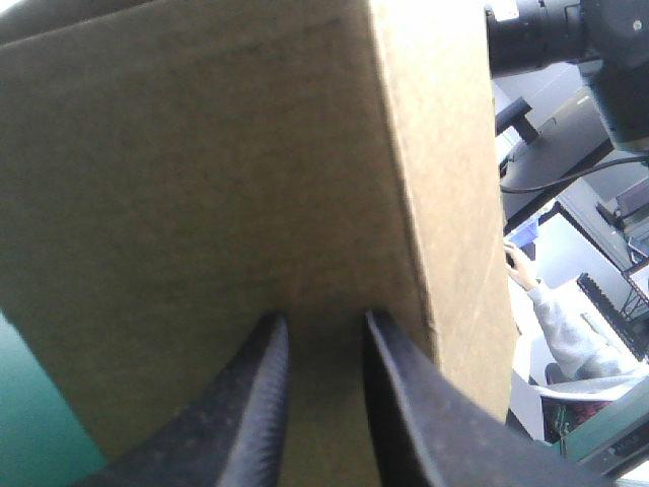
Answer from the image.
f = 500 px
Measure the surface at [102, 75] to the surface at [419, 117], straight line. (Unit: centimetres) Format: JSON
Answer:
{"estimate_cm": 6.8}
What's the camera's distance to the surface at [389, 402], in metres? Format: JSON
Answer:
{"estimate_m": 0.087}
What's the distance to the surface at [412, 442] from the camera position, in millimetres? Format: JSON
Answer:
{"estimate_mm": 68}
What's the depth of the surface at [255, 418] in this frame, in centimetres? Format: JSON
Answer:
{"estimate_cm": 7.7}
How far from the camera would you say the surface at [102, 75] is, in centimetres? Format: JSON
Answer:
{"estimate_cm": 10.0}
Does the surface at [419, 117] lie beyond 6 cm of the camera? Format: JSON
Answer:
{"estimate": true}
